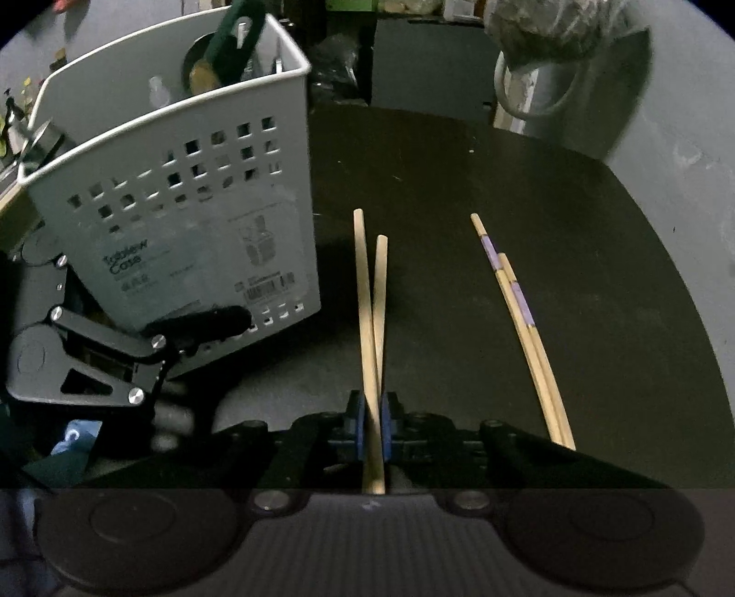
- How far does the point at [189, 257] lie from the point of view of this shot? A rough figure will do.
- around 12 cm
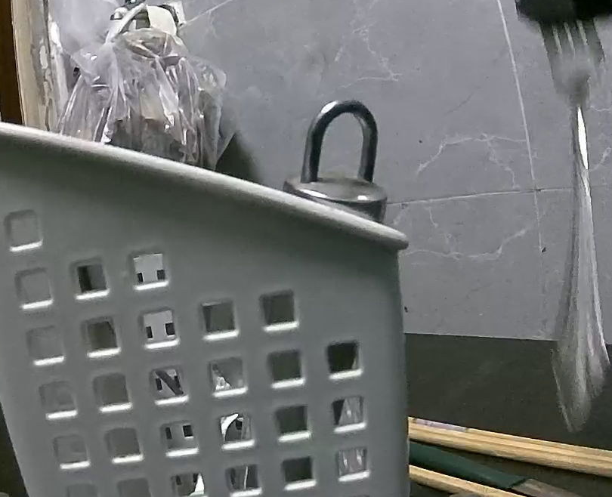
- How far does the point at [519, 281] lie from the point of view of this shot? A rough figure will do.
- around 53 cm
